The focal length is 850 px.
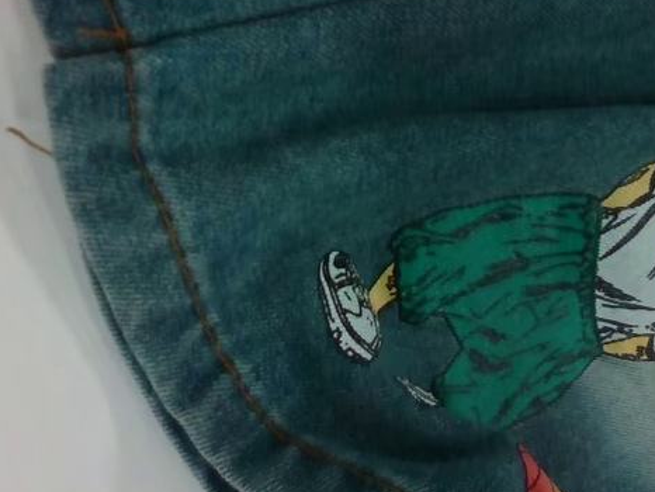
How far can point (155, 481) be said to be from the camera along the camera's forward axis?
0.181 m

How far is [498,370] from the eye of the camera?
0.710 feet

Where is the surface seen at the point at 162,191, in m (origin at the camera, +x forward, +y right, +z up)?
(0.167, -0.032, 0.011)

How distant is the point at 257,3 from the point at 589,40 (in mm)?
87

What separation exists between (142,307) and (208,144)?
0.035 m

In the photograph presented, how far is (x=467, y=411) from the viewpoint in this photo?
213 mm

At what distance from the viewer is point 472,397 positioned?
0.214 m

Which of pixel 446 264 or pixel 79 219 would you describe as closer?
pixel 79 219

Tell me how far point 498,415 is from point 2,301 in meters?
0.122

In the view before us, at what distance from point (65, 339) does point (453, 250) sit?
91 millimetres

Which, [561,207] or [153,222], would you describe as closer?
[153,222]

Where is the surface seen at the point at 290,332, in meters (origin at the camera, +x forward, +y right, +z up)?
(0.191, -0.008, -0.019)

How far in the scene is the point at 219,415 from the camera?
181mm

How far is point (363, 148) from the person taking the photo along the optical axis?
0.186 metres

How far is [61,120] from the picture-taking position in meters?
0.159

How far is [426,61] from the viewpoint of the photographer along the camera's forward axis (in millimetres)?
192

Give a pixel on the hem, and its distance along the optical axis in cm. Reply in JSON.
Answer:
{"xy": [152, 214], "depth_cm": 16.6}
